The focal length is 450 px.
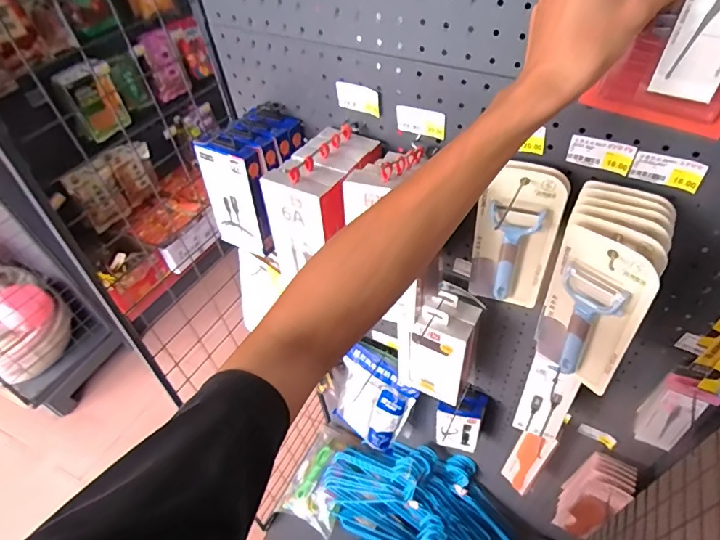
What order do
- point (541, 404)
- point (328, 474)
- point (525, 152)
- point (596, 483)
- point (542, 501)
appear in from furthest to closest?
1. point (328, 474)
2. point (542, 501)
3. point (596, 483)
4. point (541, 404)
5. point (525, 152)

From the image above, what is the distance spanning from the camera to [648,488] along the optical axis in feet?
2.486

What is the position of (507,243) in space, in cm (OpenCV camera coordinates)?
(17.1, -3.1, 50.7)

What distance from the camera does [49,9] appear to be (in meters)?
1.490

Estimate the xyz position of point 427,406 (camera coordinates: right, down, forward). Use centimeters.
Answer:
(16.1, 32.1, 104.5)

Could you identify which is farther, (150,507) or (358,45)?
(358,45)

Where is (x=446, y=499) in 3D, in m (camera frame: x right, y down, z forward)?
(0.225, 0.595, 1.151)

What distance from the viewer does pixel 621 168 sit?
423 mm

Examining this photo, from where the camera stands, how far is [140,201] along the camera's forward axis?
2.074 m

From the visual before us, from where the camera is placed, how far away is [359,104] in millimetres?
543

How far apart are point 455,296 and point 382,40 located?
13.66 inches

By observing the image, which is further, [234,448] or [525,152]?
[525,152]

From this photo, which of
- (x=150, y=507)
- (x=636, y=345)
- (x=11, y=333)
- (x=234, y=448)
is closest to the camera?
(x=150, y=507)

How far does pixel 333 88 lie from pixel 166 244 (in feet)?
5.520

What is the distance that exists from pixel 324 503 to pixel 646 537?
0.811 m

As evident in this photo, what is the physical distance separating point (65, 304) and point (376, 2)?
1.680 m

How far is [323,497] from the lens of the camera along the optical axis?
125.3cm

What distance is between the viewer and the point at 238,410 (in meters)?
0.262

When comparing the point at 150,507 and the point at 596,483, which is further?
the point at 596,483

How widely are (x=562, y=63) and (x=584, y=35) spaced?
0.020m

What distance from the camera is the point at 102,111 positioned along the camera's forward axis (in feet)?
5.849

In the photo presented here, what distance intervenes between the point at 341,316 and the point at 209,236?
1.862 m

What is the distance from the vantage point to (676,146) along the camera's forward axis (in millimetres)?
387
